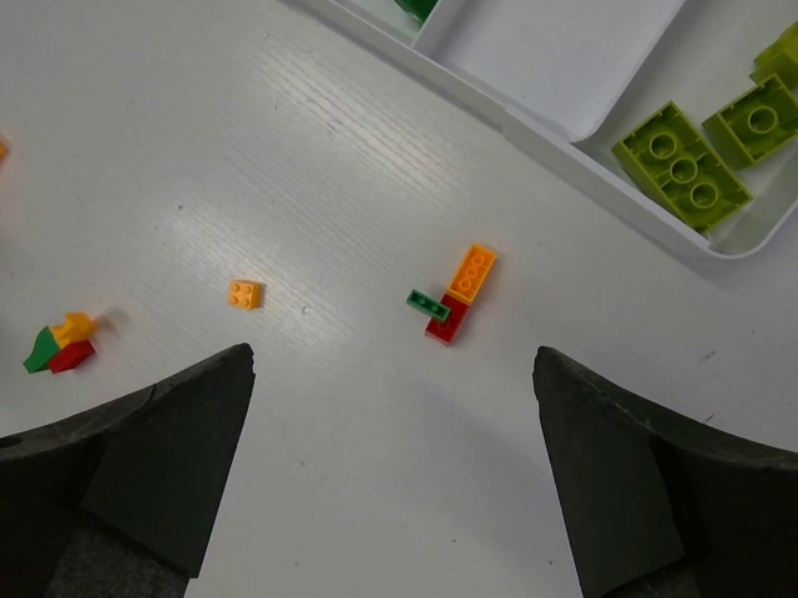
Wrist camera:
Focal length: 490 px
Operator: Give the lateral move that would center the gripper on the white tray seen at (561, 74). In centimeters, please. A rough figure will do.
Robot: For the white tray seen at (561, 74): 9 cm to the right.
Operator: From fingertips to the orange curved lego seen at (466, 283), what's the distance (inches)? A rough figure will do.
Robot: approx 5 in
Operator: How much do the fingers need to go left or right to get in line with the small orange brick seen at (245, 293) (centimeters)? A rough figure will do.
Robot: It comes to 10 cm to the left.
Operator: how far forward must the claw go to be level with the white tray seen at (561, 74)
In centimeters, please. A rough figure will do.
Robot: Close to 19 cm.
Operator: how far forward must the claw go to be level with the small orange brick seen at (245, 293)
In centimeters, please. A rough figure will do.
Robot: Around 11 cm to go.
